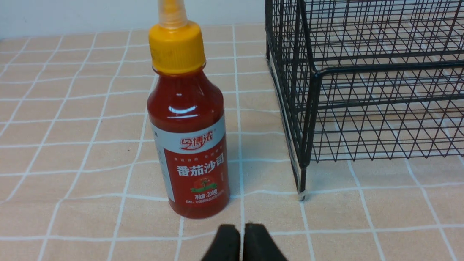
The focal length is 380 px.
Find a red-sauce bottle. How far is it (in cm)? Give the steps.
Pixel: (186, 106)
Opposite edges: (148, 111), (223, 105)
Size in pixels = sqrt((223 - 148)^2 + (111 - 105)^2) = 75 px
Real size: about 4.8 cm
Depth = focal length * real size / size in pixels = 380 * 4.8 / 75 = 24.3 cm
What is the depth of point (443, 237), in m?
0.286
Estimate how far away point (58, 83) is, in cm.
46.1
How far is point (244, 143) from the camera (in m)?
0.373
